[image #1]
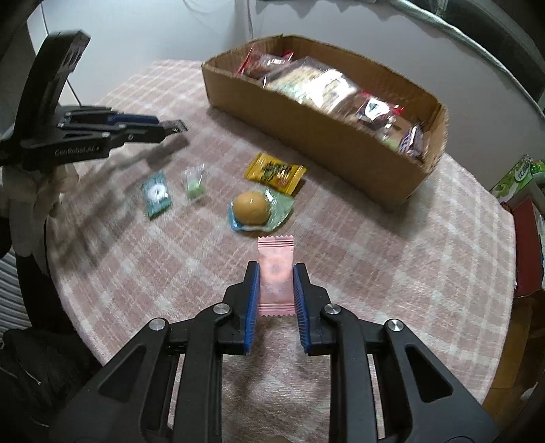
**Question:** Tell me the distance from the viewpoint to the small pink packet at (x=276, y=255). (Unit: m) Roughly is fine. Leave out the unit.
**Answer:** 0.13

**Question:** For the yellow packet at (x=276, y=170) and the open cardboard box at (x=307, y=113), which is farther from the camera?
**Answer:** yellow packet

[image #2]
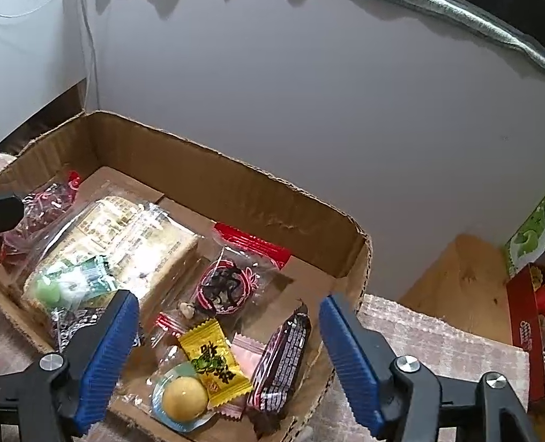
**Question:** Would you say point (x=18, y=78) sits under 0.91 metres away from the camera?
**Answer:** yes

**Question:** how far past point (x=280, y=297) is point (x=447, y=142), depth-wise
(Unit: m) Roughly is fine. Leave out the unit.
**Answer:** 0.33

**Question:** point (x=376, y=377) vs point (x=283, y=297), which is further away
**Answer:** point (x=283, y=297)

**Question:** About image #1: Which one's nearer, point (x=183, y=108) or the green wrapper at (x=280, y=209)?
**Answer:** green wrapper at (x=280, y=209)

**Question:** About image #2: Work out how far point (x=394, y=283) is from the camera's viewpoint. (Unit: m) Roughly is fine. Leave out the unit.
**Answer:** 0.88

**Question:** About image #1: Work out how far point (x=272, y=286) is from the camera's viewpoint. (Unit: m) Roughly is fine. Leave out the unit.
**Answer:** 0.12

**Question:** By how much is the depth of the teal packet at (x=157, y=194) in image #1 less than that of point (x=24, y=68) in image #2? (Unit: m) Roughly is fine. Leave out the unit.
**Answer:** 0.29

